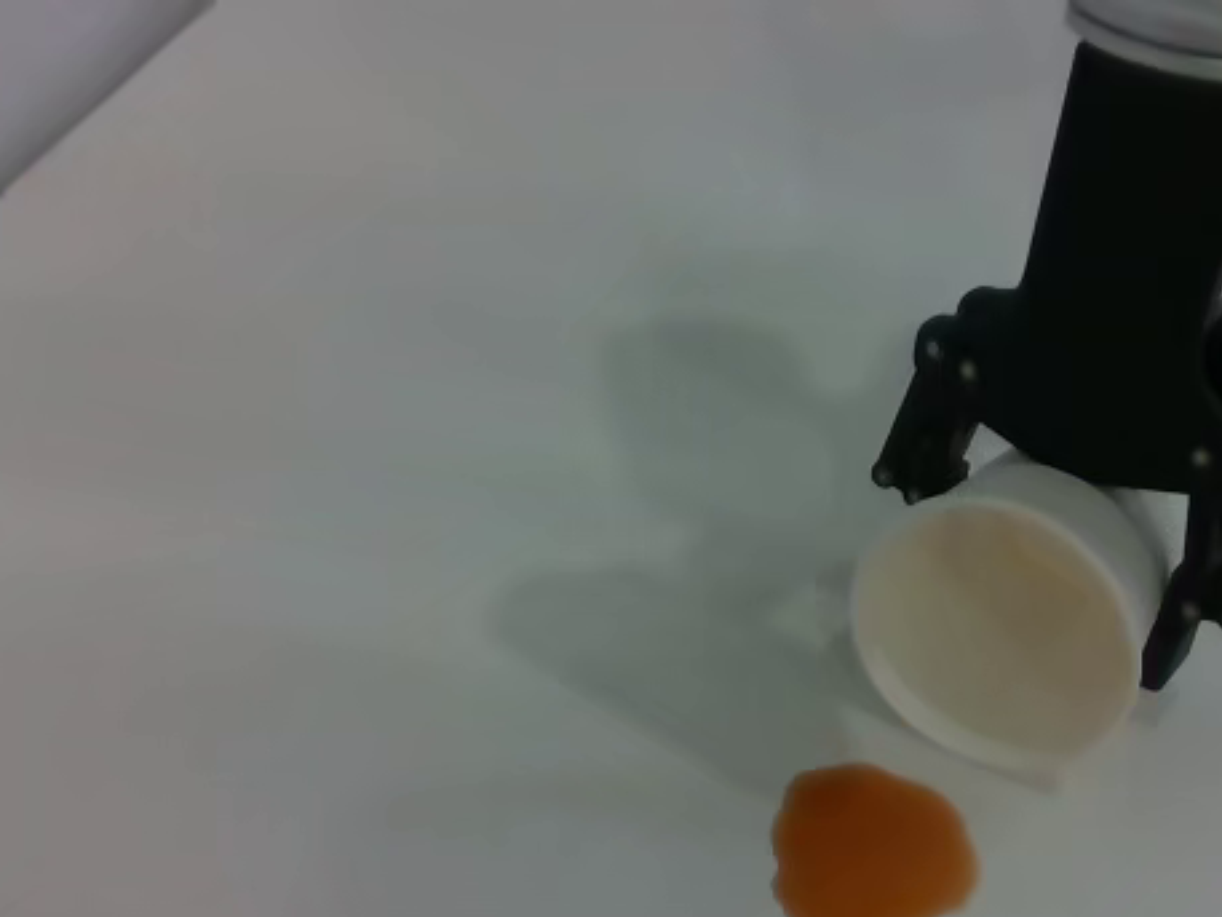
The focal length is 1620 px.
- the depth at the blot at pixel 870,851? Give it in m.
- Relative to the camera, the blot at pixel 870,851 sits at a depth of 0.385 metres.
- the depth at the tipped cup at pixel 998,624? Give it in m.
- Relative to the camera, the tipped cup at pixel 998,624 sits at a depth of 0.402 metres.
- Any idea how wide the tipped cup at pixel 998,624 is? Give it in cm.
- Measured across, the tipped cup at pixel 998,624 comes to 7.3 centimetres.
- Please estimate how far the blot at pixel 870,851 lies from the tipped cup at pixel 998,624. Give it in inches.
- Between the blot at pixel 870,851 and the tipped cup at pixel 998,624, the distance is 2.6 inches.
